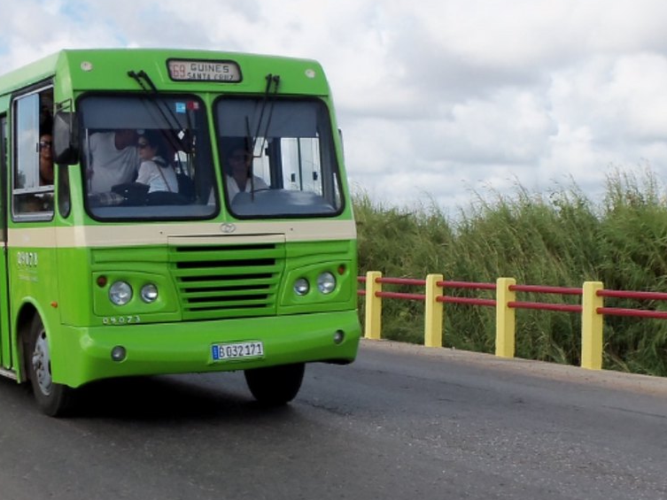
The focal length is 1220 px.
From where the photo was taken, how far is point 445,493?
6.85 metres

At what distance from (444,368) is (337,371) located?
153 centimetres

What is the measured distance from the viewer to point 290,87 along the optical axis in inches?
372

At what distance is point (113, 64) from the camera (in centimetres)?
890

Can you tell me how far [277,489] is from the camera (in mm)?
6984

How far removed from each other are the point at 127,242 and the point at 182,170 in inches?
28.6

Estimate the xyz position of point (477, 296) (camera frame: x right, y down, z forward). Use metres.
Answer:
(2.25, 0.73, 19.06)

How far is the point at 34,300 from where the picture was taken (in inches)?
372

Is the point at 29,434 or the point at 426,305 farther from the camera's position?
the point at 426,305

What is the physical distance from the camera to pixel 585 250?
1795cm

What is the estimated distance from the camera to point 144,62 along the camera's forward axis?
9.00m

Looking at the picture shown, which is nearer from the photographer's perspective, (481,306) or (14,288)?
(14,288)

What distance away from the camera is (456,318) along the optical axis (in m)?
18.6

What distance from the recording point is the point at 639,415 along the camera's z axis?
9.95m

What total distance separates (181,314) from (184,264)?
363 mm

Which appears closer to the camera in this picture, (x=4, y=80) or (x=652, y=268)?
(x=4, y=80)

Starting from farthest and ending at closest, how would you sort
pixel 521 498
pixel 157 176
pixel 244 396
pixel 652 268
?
1. pixel 652 268
2. pixel 244 396
3. pixel 157 176
4. pixel 521 498

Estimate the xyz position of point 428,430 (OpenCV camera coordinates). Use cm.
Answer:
(69, 132, 895)

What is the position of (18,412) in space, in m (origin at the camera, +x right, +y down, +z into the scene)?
(-2.61, 1.35, 10.05)

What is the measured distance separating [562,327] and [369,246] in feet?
23.9

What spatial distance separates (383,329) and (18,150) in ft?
35.1

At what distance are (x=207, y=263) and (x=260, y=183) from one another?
79 centimetres

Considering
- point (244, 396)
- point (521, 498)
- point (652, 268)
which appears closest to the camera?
point (521, 498)
